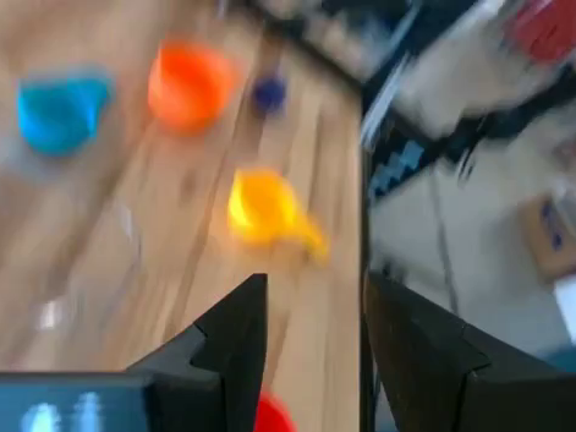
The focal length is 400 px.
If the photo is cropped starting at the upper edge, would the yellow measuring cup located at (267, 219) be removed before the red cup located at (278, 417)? Yes
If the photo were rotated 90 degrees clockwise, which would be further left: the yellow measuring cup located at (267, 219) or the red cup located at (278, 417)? The red cup
